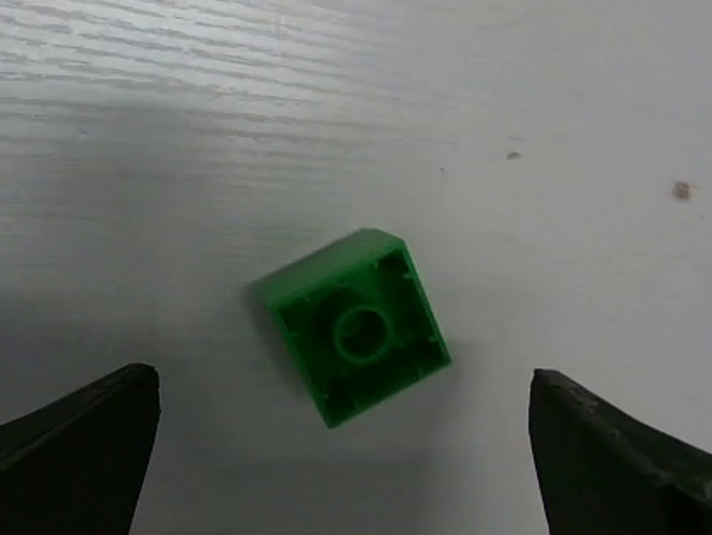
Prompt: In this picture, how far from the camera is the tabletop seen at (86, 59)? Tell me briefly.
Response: Looks like 0.139 metres.

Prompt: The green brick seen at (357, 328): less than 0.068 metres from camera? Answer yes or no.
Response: no

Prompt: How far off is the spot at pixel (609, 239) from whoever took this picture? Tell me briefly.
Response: Roughly 0.185 metres from the viewpoint.

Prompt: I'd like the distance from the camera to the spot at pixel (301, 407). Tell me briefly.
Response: 0.167 metres, roughly.

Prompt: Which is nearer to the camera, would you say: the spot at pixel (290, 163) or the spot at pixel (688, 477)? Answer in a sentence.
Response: It's the spot at pixel (688, 477).

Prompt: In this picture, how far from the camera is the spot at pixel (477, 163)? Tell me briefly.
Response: Maybe 0.169 metres.

